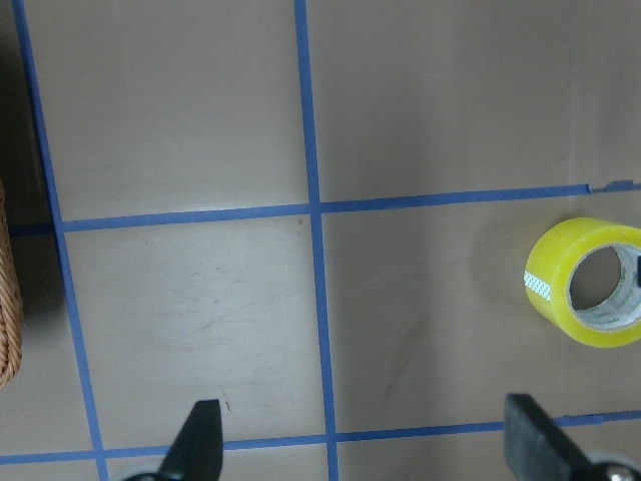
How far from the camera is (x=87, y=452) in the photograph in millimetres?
473

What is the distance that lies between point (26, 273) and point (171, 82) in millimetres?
226

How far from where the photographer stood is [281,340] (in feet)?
1.487

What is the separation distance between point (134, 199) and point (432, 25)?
305 mm

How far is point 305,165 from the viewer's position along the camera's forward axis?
0.420m

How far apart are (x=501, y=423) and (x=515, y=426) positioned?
1.267ft

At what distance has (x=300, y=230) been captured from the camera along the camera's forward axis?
43.2cm

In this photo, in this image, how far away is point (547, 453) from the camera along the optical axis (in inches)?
4.61

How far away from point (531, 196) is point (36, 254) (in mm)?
464

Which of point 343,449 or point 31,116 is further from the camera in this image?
point 343,449

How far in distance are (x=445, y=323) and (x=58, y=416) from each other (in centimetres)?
39.8

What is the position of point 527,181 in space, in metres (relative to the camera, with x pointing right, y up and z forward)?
(0.187, 0.053, 0.427)

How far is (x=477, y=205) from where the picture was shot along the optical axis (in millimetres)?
431

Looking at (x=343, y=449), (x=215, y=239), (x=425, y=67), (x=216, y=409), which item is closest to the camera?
(x=216, y=409)

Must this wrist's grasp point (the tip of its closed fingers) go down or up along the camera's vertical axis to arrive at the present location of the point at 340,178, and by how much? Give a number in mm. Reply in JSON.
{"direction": "up", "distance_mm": 114}

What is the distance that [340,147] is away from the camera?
1.369 ft

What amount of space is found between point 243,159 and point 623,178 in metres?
0.351

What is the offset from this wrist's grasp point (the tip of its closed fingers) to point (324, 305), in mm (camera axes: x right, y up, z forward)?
(-13, -5, 287)

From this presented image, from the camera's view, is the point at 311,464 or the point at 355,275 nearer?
the point at 355,275

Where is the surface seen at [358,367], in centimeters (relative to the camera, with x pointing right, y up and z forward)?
(3.3, -12.7, 46.0)

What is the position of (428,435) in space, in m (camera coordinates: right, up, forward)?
(0.107, -0.202, 0.478)

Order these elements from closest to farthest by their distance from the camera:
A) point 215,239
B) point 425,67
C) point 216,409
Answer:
1. point 216,409
2. point 425,67
3. point 215,239

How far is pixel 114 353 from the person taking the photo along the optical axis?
452mm

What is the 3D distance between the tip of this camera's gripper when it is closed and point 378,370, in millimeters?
312

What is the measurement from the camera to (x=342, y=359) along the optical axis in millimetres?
458

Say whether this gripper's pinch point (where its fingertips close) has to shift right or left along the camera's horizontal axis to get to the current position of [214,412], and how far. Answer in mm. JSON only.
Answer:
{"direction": "left", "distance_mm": 45}
